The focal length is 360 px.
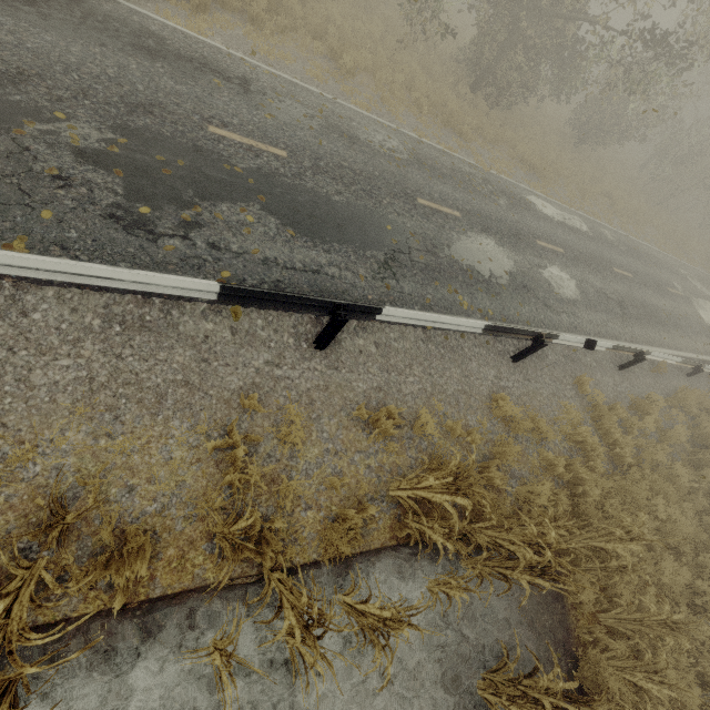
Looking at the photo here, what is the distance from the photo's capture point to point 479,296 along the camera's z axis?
8.59 metres

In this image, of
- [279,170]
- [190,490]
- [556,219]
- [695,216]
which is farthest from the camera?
[695,216]

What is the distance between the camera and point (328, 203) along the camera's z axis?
7.40 meters

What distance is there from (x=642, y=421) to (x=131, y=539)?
1149cm

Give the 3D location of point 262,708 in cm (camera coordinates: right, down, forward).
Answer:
(-98, 374, 376)

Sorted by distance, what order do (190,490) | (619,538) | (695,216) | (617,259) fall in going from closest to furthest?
(190,490) < (619,538) < (617,259) < (695,216)

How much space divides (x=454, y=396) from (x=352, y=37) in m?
14.3

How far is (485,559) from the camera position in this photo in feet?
17.4

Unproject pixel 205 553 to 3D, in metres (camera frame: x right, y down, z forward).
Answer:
(-1.65, 2.19, 3.93)

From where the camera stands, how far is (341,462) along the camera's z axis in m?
5.10

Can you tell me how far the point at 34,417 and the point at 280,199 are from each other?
5.10 m

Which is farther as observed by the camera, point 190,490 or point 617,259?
point 617,259

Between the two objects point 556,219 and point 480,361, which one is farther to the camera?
point 556,219

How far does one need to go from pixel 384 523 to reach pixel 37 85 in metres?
8.30

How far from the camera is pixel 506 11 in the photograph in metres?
14.1

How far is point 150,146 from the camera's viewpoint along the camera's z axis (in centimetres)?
584

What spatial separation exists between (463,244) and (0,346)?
907cm

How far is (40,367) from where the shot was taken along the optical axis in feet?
12.9

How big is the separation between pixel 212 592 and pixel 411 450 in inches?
129

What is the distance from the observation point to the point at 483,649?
16.6 feet

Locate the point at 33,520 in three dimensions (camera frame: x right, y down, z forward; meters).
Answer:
(-3.03, 1.57, 3.35)

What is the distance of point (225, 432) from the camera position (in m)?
4.54

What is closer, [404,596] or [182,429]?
[182,429]
